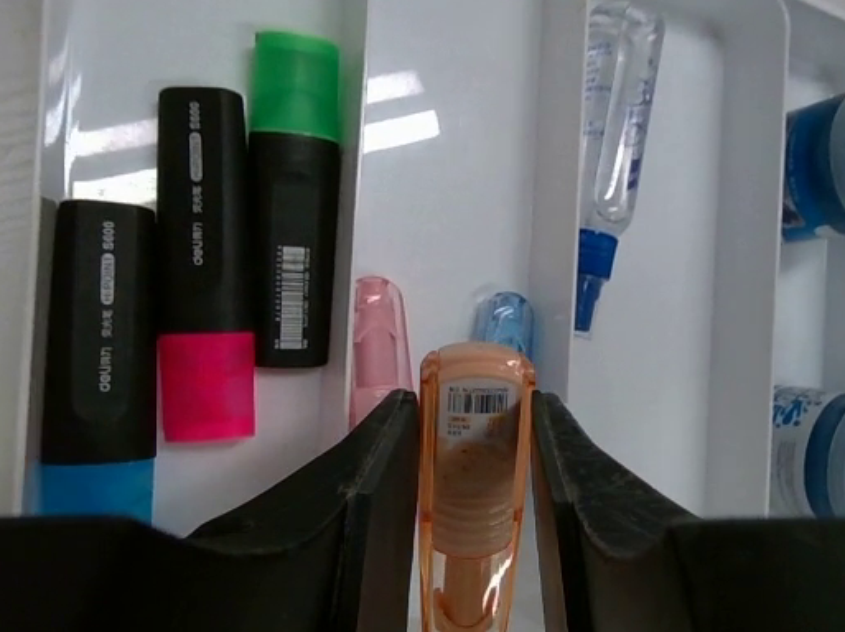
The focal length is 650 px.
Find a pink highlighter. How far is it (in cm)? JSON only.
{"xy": [379, 325], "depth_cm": 21.7}
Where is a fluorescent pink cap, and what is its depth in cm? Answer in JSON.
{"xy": [205, 366], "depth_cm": 18.6}
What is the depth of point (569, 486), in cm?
8.8
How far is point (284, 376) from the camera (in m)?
0.212
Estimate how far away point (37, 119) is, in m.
0.180
